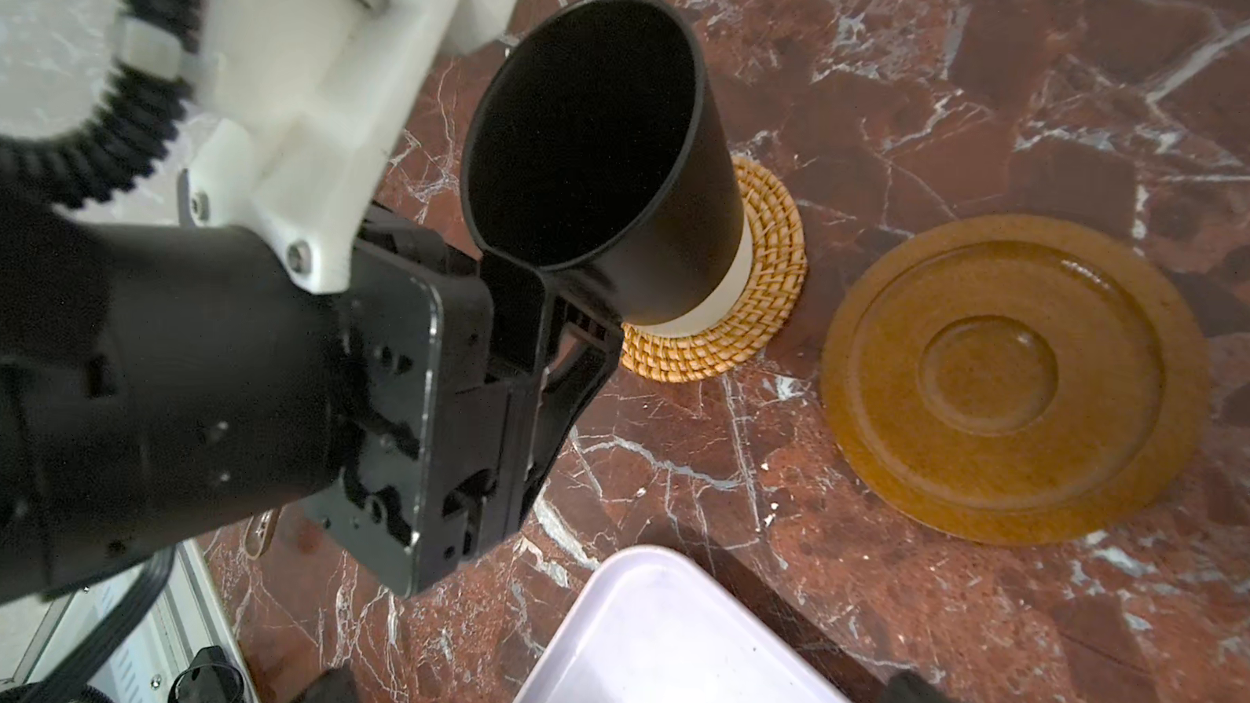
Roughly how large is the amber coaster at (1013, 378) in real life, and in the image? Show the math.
True size: about 10.7 cm
Edges: (1015, 215), (1015, 543)
Apparent size = 543 - 215 = 328 px
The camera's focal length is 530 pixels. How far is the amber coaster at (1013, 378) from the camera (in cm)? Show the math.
Depth = focal length * true size / apparent size = 530 * 10.7 / 328 = 17.3 cm
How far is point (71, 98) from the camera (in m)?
0.34
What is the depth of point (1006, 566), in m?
0.18
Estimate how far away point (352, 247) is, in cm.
10.2
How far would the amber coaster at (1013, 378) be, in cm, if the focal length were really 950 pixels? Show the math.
Depth = focal length * true size / apparent size = 950 * 10.7 / 328 = 31.0 cm
